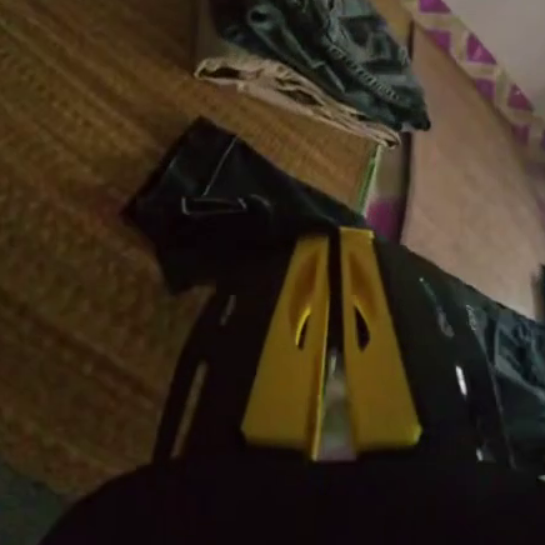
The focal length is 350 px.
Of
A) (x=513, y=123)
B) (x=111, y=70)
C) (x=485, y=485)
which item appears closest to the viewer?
(x=485, y=485)

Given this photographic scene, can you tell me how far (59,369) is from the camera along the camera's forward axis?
0.819 feet

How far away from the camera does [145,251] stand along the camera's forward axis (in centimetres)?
32.5

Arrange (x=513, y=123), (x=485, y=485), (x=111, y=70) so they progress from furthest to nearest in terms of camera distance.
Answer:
(x=513, y=123)
(x=111, y=70)
(x=485, y=485)

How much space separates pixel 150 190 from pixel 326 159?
292 millimetres

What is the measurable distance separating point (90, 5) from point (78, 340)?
447mm

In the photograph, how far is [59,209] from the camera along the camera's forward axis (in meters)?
0.295

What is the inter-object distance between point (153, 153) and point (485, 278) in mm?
710

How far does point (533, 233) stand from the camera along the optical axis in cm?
106.5

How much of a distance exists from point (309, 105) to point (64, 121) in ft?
1.193

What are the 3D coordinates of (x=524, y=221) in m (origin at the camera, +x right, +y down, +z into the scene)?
(0.911, -0.167, 1.054)

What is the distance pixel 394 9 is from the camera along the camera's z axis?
50.45 inches

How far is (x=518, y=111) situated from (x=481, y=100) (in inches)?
16.79

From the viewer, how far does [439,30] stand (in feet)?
4.931

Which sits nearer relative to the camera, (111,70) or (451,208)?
(111,70)

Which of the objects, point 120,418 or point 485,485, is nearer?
point 485,485

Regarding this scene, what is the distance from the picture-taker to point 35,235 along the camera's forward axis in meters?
0.275

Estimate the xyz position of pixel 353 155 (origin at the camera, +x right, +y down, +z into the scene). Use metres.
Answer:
(0.133, -0.197, 0.560)

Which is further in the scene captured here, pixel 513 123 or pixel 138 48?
pixel 513 123

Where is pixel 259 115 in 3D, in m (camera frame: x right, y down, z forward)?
(-0.025, -0.222, 0.475)

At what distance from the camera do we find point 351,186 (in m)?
0.526

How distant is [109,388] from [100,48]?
15.45 inches

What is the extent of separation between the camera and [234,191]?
0.379m
